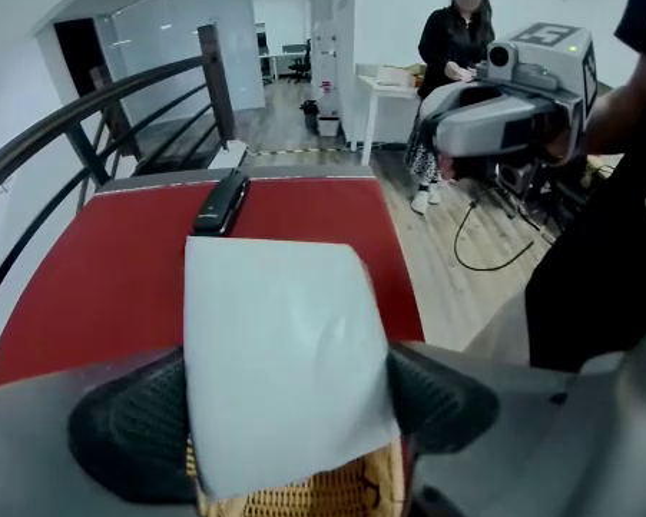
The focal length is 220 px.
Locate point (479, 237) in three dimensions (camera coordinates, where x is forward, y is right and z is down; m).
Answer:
(1.484, 1.185, -0.139)

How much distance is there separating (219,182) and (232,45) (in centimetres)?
400.7

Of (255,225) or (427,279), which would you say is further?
(427,279)

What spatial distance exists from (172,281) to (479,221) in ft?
6.617

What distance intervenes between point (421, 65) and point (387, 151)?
1.029 meters

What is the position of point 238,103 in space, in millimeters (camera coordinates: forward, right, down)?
(3161, -1485, -2830)

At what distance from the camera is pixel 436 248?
4.609ft

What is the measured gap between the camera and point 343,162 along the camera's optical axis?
201.6 cm

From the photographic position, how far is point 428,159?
1.449m

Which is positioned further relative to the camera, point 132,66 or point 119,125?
point 132,66

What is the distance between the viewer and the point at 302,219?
39.3 cm

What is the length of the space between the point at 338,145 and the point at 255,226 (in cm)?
225.6

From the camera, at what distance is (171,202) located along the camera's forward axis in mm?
411

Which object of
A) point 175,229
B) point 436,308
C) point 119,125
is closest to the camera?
point 175,229

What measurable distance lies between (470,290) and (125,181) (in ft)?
5.669

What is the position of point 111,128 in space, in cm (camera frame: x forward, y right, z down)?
(152.7, -244.0, -149.2)

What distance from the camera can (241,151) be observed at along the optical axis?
1957 millimetres

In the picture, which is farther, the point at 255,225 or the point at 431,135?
the point at 255,225

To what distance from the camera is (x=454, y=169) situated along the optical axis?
17.8 cm

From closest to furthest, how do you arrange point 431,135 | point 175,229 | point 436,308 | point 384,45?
point 431,135 → point 175,229 → point 436,308 → point 384,45

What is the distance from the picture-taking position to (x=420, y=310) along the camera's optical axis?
114.7 centimetres

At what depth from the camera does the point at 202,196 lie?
1.384 feet

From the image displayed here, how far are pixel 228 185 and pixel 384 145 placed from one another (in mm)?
2262
